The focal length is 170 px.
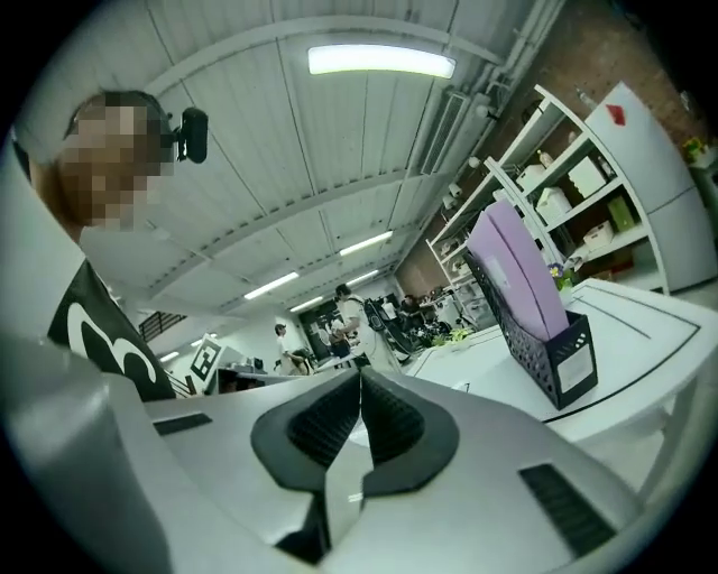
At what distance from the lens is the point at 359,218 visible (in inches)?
130.99

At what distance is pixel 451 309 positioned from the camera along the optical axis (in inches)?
131.20

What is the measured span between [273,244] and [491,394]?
3353mm

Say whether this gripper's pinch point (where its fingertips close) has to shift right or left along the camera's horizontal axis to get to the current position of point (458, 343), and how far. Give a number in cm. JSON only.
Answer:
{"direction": "right", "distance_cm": 40.2}

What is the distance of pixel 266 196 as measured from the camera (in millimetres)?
1897

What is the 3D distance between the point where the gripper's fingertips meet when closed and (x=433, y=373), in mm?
583

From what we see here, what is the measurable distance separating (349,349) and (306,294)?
3.371 meters

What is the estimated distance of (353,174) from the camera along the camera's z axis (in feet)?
7.285

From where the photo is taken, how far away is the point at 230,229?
203.5 cm

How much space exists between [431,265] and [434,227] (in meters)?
1.128

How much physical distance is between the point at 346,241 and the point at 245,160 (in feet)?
9.347

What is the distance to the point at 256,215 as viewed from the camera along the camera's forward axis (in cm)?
209.5

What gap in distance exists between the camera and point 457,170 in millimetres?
2415

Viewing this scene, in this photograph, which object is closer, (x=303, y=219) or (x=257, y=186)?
(x=257, y=186)

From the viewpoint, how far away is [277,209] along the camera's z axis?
218.1 centimetres

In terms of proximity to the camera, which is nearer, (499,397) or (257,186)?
(499,397)

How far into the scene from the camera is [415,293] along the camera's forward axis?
548.9cm

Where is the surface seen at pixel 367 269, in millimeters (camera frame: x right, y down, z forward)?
(207, -487, 5267)

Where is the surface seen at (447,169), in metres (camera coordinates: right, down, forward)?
(1.433, -1.921, 2.323)

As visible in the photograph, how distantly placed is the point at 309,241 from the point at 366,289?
2.493 metres

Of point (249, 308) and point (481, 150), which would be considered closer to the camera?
point (481, 150)

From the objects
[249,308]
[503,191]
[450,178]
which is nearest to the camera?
[503,191]

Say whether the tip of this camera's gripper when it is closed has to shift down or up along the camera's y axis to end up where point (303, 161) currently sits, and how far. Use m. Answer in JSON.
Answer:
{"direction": "up", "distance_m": 1.513}

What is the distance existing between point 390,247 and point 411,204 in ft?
5.406

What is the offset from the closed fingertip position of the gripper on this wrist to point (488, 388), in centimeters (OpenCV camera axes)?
(31.5, 19.7, 20.7)

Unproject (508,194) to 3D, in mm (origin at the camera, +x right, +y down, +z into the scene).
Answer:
(1711, -1051, 1449)

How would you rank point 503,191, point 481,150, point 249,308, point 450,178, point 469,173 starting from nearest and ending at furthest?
point 503,191, point 481,150, point 469,173, point 450,178, point 249,308
